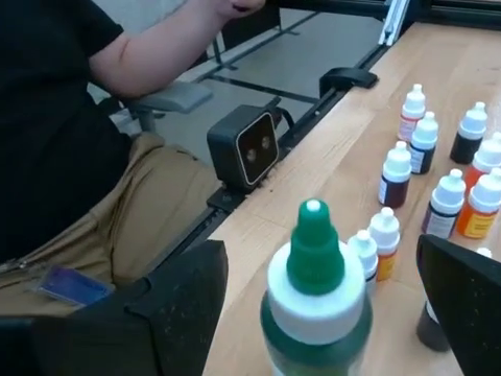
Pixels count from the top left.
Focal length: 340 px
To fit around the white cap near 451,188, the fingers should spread 0.015 meters.
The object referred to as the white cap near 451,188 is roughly 0.026 meters long.
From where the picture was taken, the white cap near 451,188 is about 0.190 meters away.
